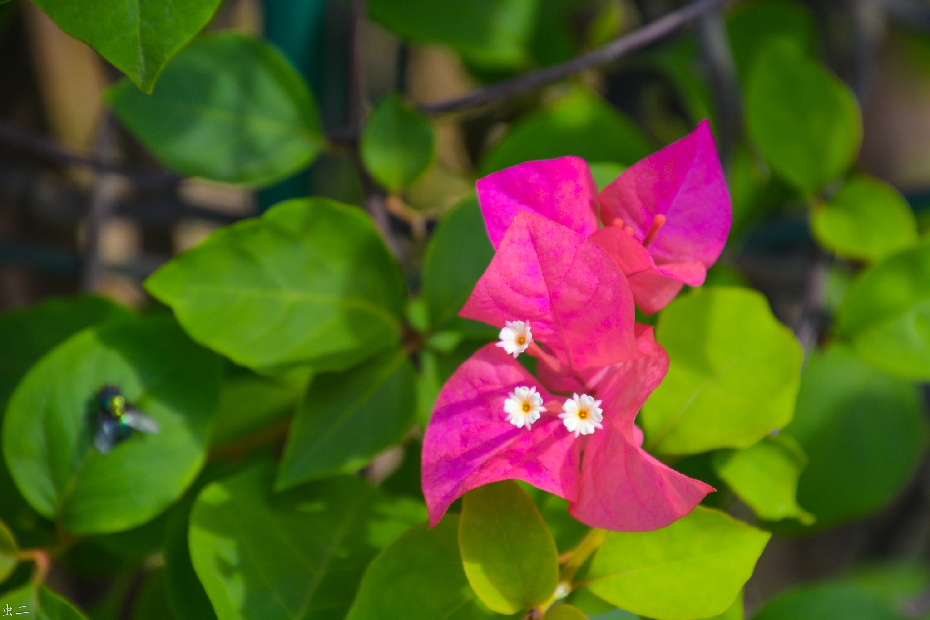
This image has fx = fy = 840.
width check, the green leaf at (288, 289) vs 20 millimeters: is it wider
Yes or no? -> Yes.
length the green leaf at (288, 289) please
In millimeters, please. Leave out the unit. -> 54
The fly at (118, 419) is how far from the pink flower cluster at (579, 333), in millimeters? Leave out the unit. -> 100
